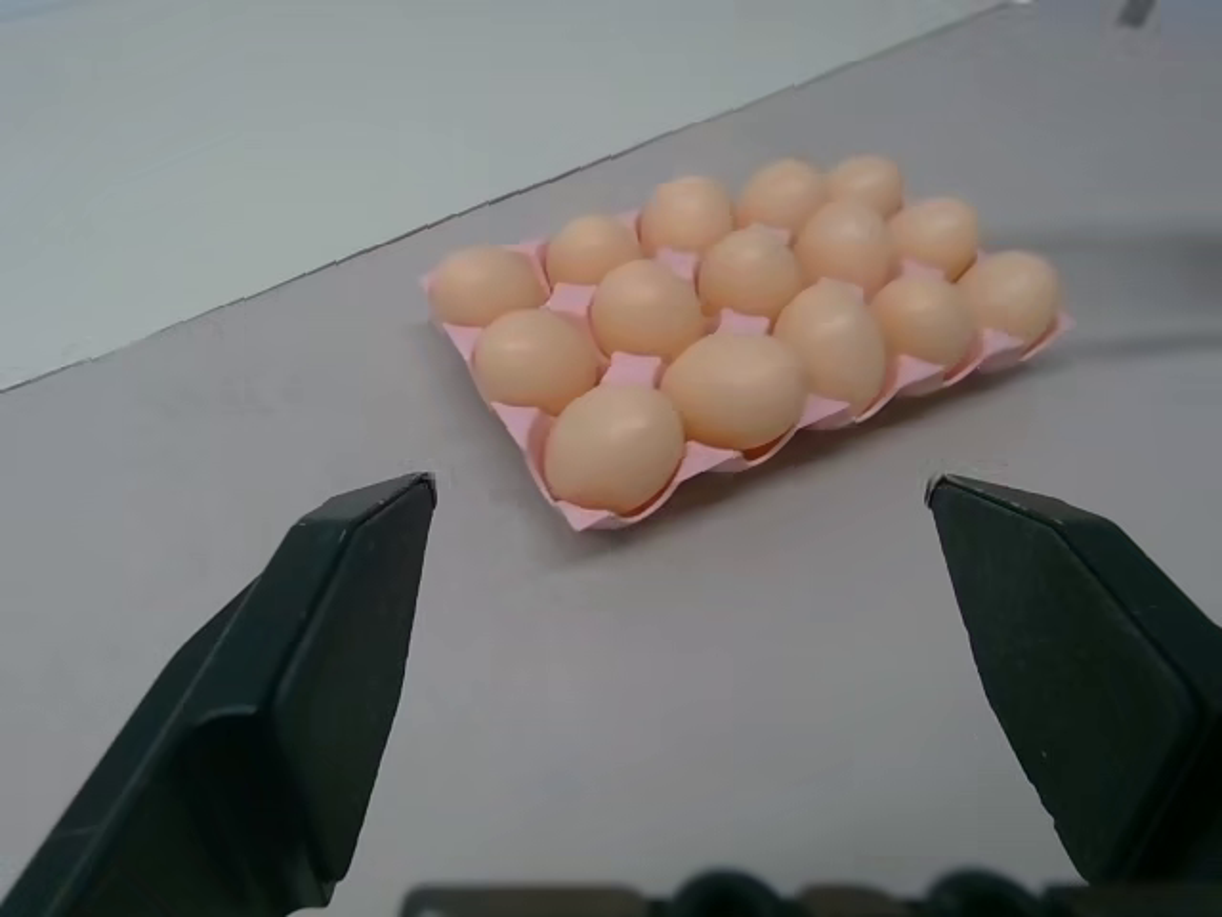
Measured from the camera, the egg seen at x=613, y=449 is 23 cm away.
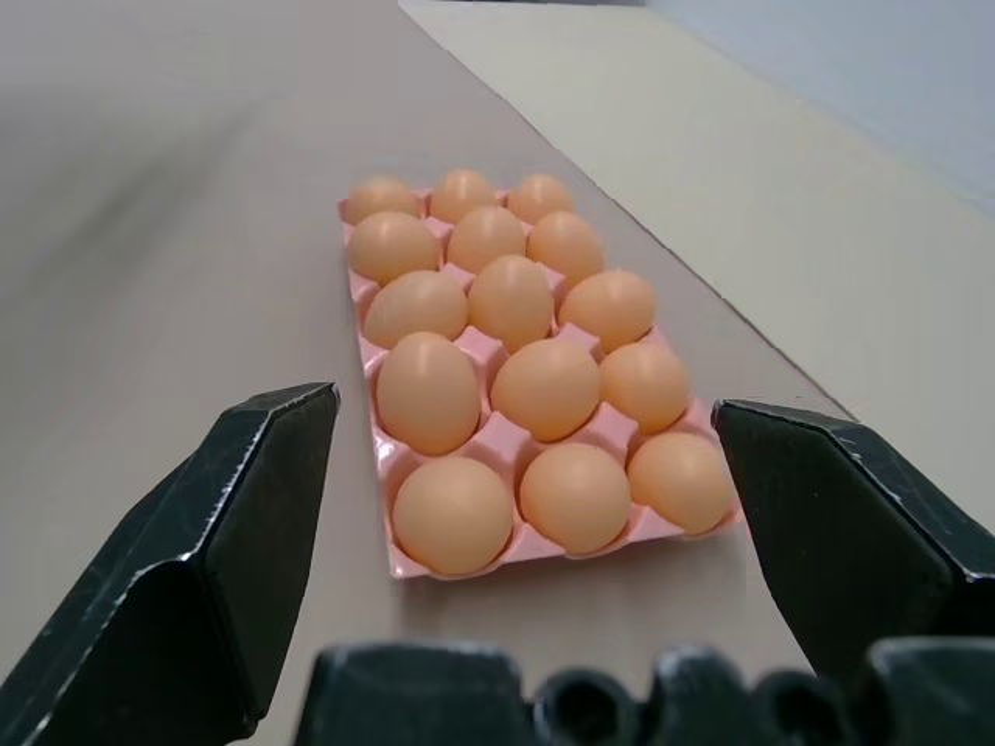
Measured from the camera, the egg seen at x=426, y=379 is 23 cm away.
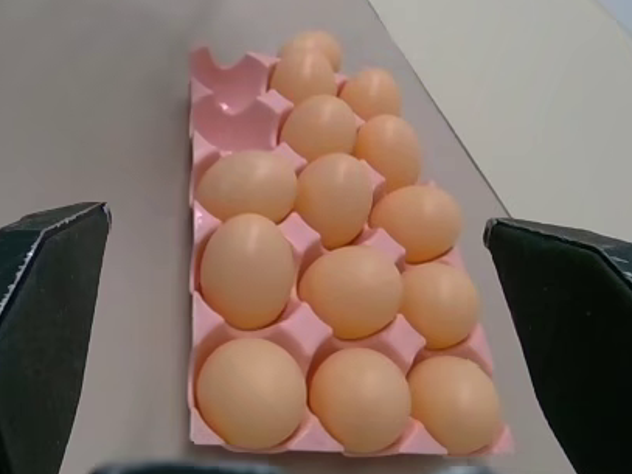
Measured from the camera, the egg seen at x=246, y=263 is 25 cm away.
